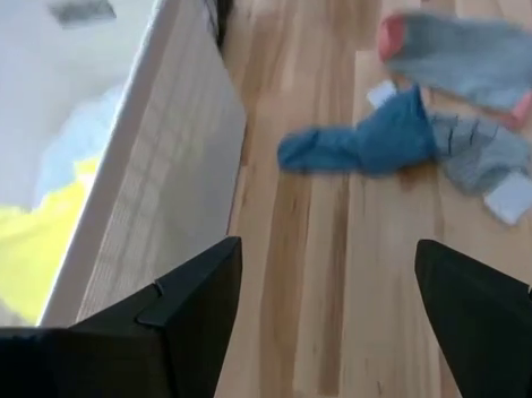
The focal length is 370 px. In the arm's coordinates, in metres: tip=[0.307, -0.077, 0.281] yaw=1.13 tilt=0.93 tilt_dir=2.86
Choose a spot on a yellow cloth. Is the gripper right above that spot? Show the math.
Yellow cloth: at (11, 240)
Going straight down, the gripper lands at: (372, 372)
Offset right in the picture ~ -0.263 m
Offset up in the picture ~ 0.083 m
Picture right, in the arm's axes = (cos(yaw), sin(yaw)) = (cos(1.13), sin(1.13)) = (0.427, 0.904)
Picture up, in the arm's axes = (-sin(yaw), cos(yaw)) = (-0.904, 0.427)
Move = offset right * picture right + offset up * picture up = -0.263 * (0.427, 0.904) + 0.083 * (-0.904, 0.427) = (-0.187, -0.202) m
New position = tip + move = (0.307, -0.077) + (-0.187, -0.202) = (0.120, -0.279) m
Length of the move = sqrt((-0.187)**2 + (-0.202)**2) = 0.275 m
Lined up (within 0.02 m)? 0.275 >= 0.02, so no
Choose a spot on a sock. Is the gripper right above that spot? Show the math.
Sock: at (471, 58)
Going straight down, the gripper lands at: (372, 372)
Offset right in the picture ~ 0.157 m
Offset up in the picture ~ 0.328 m
Picture right, in the arm's axes = (cos(yaw), sin(yaw)) = (cos(1.13), sin(1.13)) = (0.427, 0.904)
Picture up, in the arm's axes = (-sin(yaw), cos(yaw)) = (-0.904, 0.427)
Move = offset right * picture right + offset up * picture up = 0.157 * (0.427, 0.904) + 0.328 * (-0.904, 0.427) = (-0.229, 0.282) m
New position = tip + move = (0.307, -0.077) + (-0.229, 0.282) = (0.078, 0.205) m
Length of the move = sqrt((-0.229)**2 + 0.282**2) = 0.363 m
Lined up (within 0.02 m)? 0.363 >= 0.02, so no
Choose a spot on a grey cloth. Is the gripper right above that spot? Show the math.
Grey cloth: at (483, 153)
Going straight down, the gripper lands at: (372, 372)
Offset right in the picture ~ 0.137 m
Offset up in the picture ~ 0.195 m
Picture right, in the arm's axes = (cos(yaw), sin(yaw)) = (cos(1.13), sin(1.13)) = (0.427, 0.904)
Picture up, in the arm's axes = (-sin(yaw), cos(yaw)) = (-0.904, 0.427)
Move = offset right * picture right + offset up * picture up = 0.137 * (0.427, 0.904) + 0.195 * (-0.904, 0.427) = (-0.118, 0.207) m
New position = tip + move = (0.307, -0.077) + (-0.118, 0.207) = (0.189, 0.130) m
Length of the move = sqrt((-0.118)**2 + 0.207**2) = 0.238 m
Lined up (within 0.02 m)? 0.238 >= 0.02, so no
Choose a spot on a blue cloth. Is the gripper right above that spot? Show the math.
Blue cloth: at (388, 143)
Going straight down, the gripper lands at: (372, 372)
Offset right in the picture ~ 0.044 m
Offset up in the picture ~ 0.215 m
Picture right, in the arm's axes = (cos(yaw), sin(yaw)) = (cos(1.13), sin(1.13)) = (0.427, 0.904)
Picture up, in the arm's axes = (-sin(yaw), cos(yaw)) = (-0.904, 0.427)
Move = offset right * picture right + offset up * picture up = 0.044 * (0.427, 0.904) + 0.215 * (-0.904, 0.427) = (-0.176, 0.132) m
New position = tip + move = (0.307, -0.077) + (-0.176, 0.132) = (0.131, 0.055) m
Length of the move = sqrt((-0.176)**2 + 0.132**2) = 0.220 m
Lined up (within 0.02 m)? 0.220 >= 0.02, so no
